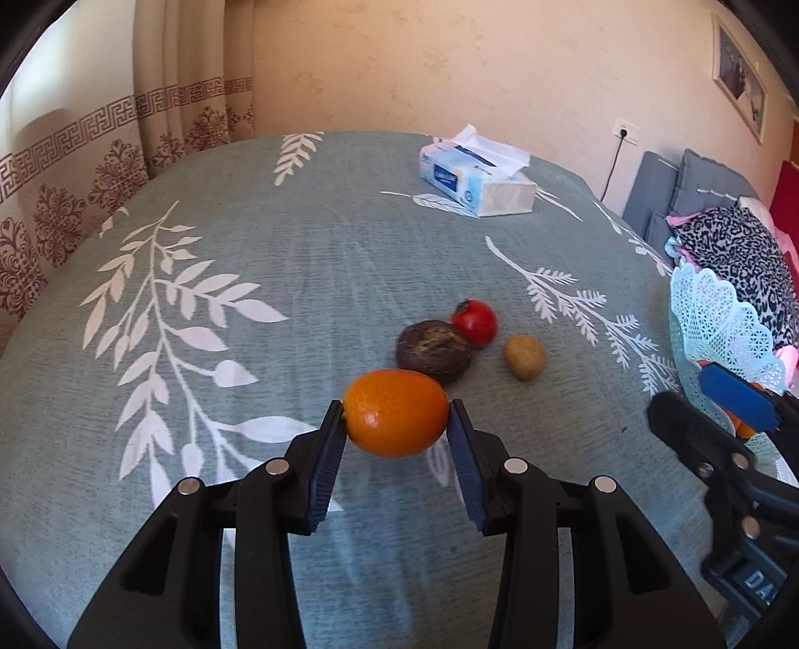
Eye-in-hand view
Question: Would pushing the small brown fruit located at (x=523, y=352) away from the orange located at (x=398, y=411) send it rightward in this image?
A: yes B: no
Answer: A

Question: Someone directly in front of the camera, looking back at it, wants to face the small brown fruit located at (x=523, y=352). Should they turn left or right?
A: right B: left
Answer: B

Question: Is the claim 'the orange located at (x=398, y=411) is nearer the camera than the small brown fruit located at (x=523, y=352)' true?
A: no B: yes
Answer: B

